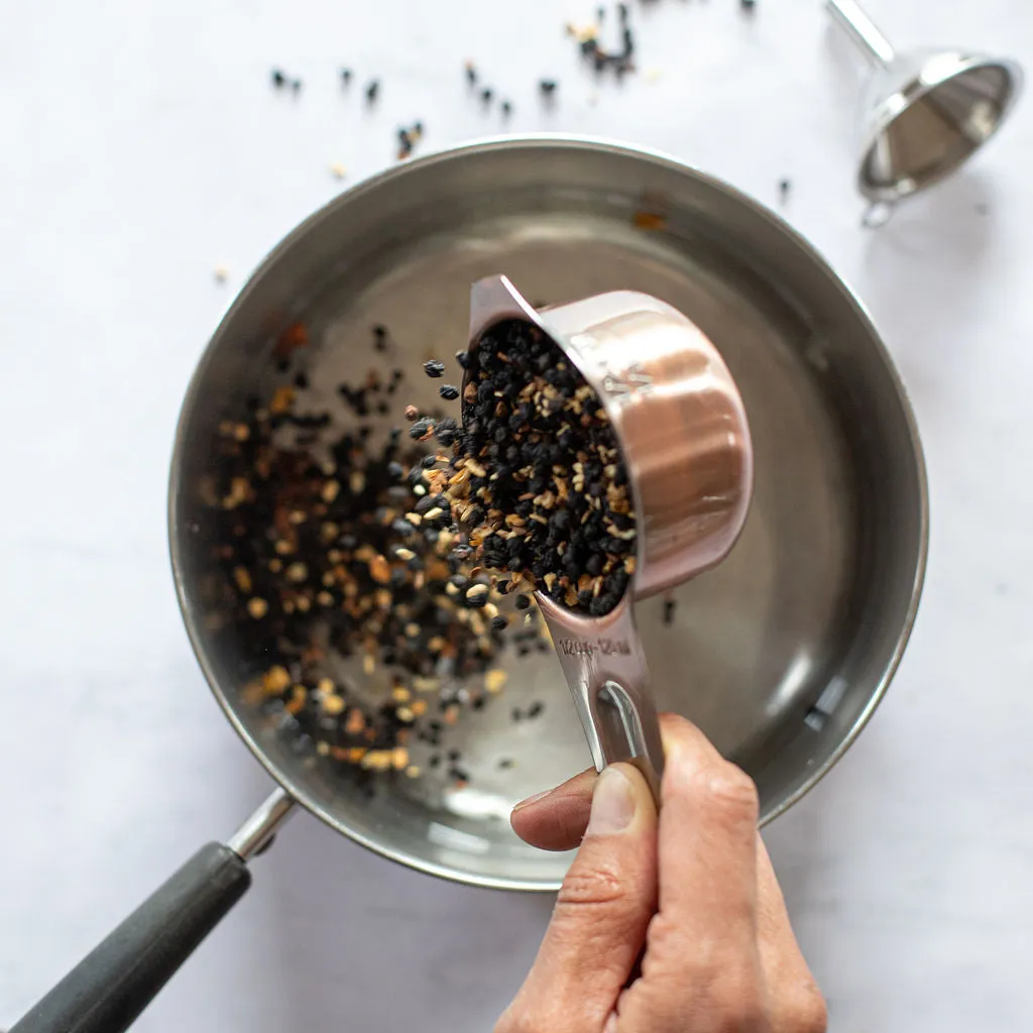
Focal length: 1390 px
Query: what's the gap in depth from the stainless steel measuring cup near (664, 482) to the point at (437, 186)
Answer in centimeters. Just the number.
Result: 11.6
Query: How far are the point at (437, 186) and the stainless steel measuring cup near (664, 482) from each other, in centimeters? Just the number.
Result: 16.1
Query: How much distance separates the camera from the point at (815, 334), in centimeters? Just the number.
Result: 44.0
Query: Determine whether the point at (796, 606) is located at a distance greater than 74 centimeters from the camera. Return a boolean.
Result: False
